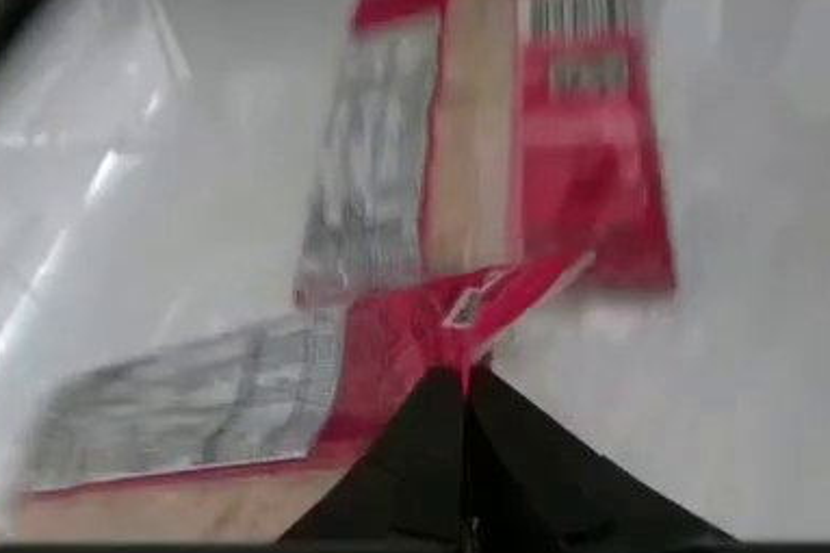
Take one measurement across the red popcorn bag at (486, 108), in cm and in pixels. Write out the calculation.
Physical size ≈ 9.8 cm
Edges: (331, 115), (647, 101)
Size in pixels = √((647 - 331)² + (115 - 101)²) = 316 px
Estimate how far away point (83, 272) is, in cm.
24.0
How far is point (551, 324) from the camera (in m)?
0.179
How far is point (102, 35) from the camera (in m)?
0.328
